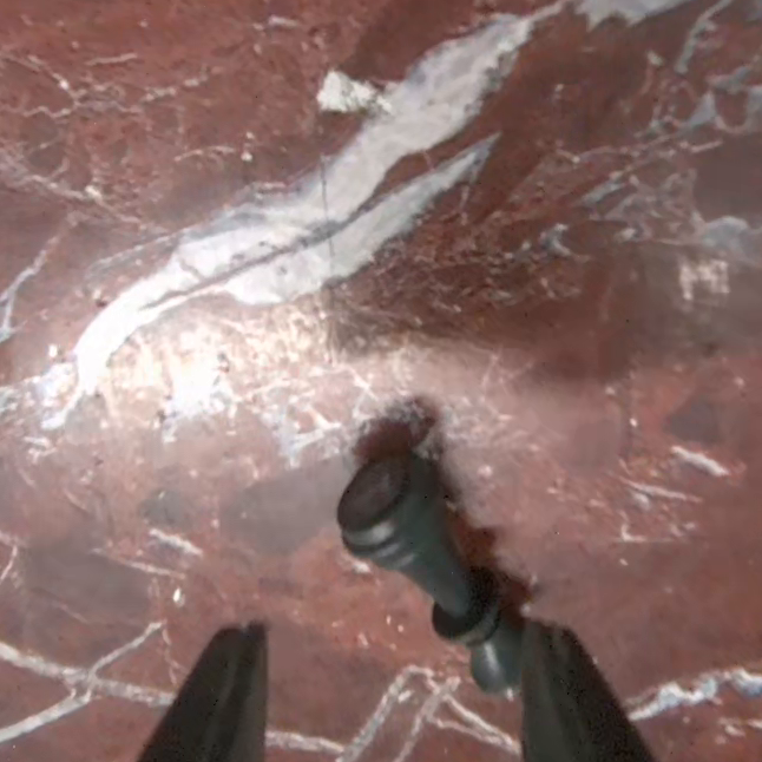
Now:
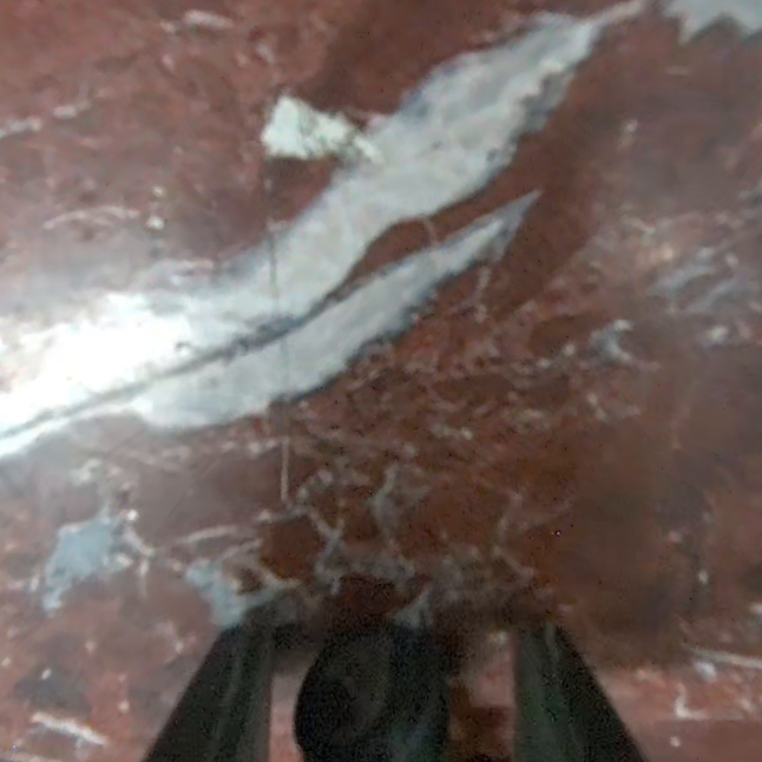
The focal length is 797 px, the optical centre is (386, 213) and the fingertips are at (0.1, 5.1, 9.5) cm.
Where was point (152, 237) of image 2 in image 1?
[245, 167]
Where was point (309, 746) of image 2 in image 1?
[345, 525]
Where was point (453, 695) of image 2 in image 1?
[455, 516]
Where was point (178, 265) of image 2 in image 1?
[261, 186]
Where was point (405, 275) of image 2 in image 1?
[411, 192]
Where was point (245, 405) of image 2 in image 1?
[304, 286]
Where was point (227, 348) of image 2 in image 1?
[292, 245]
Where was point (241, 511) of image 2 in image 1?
[300, 367]
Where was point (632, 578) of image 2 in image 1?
[581, 423]
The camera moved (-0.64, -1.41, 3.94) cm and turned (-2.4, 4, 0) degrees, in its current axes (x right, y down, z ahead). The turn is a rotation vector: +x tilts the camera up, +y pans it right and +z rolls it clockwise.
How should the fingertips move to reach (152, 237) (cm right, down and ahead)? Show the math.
In image 1: (245, 167)
Lens distortion: small
Without the rotation = (245, 167) rotated by (2.4, -4, 0) degrees = (186, 132)
Disparity in y = 132 − 237 = -105 px
Pixels from centre = 132 − 213 = -81 px
Depth = (focal length × move down − pixels from centre × move ahead) / disparity = (797 × (-1.41) − (-81) × 3.94) / (-105) = (-1123.77 − (-319.14)) / (-105) = -804.63 / (-105) = 7.7 cm
Right of the camera = (x − centre x) × depth / focal length = (152 − 386) × 7.7 / 797 = -2.3 cm
Down from the camera = (y − centre y) × depth / focal length = (237 − 213) × 7.7 / 797 = 0.2 cm
Offset = (right, down, depth) − fingertips = (-2.3, 0.2, 7.7) − (0.1, 5.1, 9.5) = (-2.4, -4.9, -1.8) cm
Would the fingertips close on that exact spot? no
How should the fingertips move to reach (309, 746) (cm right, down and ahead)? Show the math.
In image 1: (345, 525)
Lens distortion: small
Without the rotation = (345, 525) rotated by (2.4, -4, 0) degrees = (290, 489)
Disparity in y = 489 − 746 = -257 px
Pixels from centre = 489 − 213 = 276 px
Depth = (focal length × move down − pixels from centre × move ahead) / disparity = (797 × (-1.41) − 276 × 3.94) / (-257) = (-1123.77 − 1087.44) / (-257) = -2211.21 / (-257) = 8.6 cm
Right of the camera ≈ -0.8 cm
Down from the camera ≈ 5.4 cm
Offset = (right, down, depth) − fingertips = (-0.8, 5.4, 8.6) − (0.1, 5.1, 9.5) = (-0.9, 0.3, -0.9) cm
Would the fingertips close on that exact spot? yes
